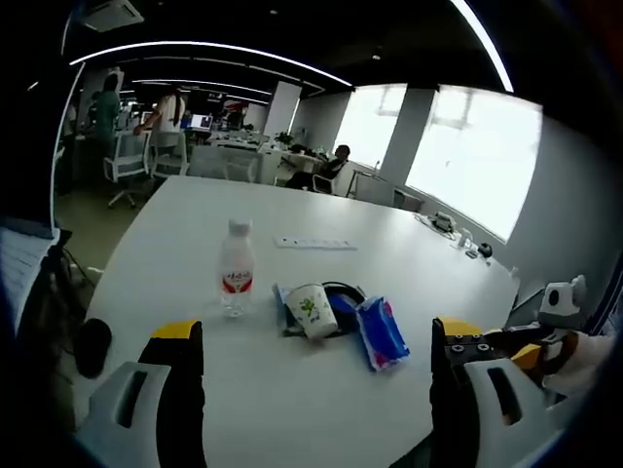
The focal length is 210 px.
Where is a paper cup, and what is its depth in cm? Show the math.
Location: (308, 302)
Opposite edges: (296, 319), (329, 303)
Size in pixels = sqrt((329 - 296)^2 + (319 - 303)^2) = 37 px
Physical size ≈ 5.9 cm
Depth = focal length * physical size / size in pixels = 210 * 5.9 / 37 = 33.5 cm
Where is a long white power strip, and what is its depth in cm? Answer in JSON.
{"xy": [284, 243], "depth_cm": 59.7}
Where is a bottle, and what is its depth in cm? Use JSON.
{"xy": [237, 265], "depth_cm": 26.8}
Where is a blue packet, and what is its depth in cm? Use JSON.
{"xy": [385, 346], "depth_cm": 30.9}
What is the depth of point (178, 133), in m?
1.676
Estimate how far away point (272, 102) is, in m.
4.790
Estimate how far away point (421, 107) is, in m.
2.513
